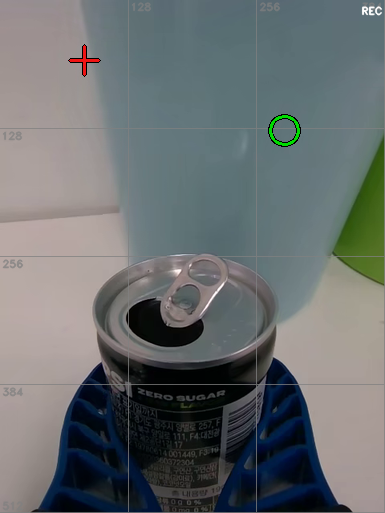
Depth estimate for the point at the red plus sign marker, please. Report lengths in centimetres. It's about 22.3 cm away.
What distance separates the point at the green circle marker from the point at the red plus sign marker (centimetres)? About 17.9 cm apart.
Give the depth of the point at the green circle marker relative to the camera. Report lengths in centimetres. Its depth is about 11.8 cm.
